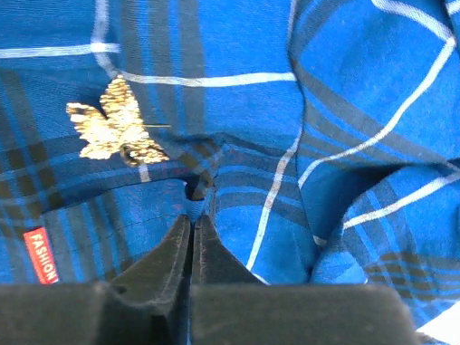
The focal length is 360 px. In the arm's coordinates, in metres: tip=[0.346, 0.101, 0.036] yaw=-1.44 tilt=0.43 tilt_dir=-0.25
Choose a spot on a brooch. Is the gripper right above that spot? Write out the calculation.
Brooch: at (117, 131)
Spot straight below the gripper: (191, 211)
Error right in the image ≈ -0.027 m
Error up in the image ≈ 0.039 m
Image right, in the arm's axes = (cos(yaw), sin(yaw)) = (cos(-1.44), sin(-1.44)) = (0.130, -0.991)
Image up, in the arm's axes = (-sin(yaw), cos(yaw)) = (0.991, 0.130)
Move = error right * image right + error up * image up = -0.027 * (0.130, -0.991) + 0.039 * (0.991, 0.130) = (0.035, 0.032) m
New position = tip + move = (0.346, 0.101) + (0.035, 0.032) = (0.381, 0.133) m
Distance to move = sqrt(0.035^2 + 0.032^2) = 0.047 m
Lined up (within 0.02 m)? 0.047 >= 0.02, so no
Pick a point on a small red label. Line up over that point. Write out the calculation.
Small red label: at (42, 255)
Spot straight below the gripper: (191, 211)
Error right in the image ≈ -0.063 m
Error up in the image ≈ -0.009 m
Image right, in the arm's axes = (cos(yaw), sin(yaw)) = (cos(-1.44), sin(-1.44)) = (0.130, -0.991)
Image up, in the arm's axes = (-sin(yaw), cos(yaw)) = (0.991, 0.130)
Move = error right * image right + error up * image up = -0.063 * (0.130, -0.991) + (-0.009) * (0.991, 0.130) = (-0.017, 0.061) m
New position = tip + move = (0.346, 0.101) + (-0.017, 0.061) = (0.329, 0.162) m
Distance to move = sqrt((-0.017)^2 + 0.061^2) = 0.063 m
Already lined up (within 0.02 m)? 0.063 >= 0.02, so no
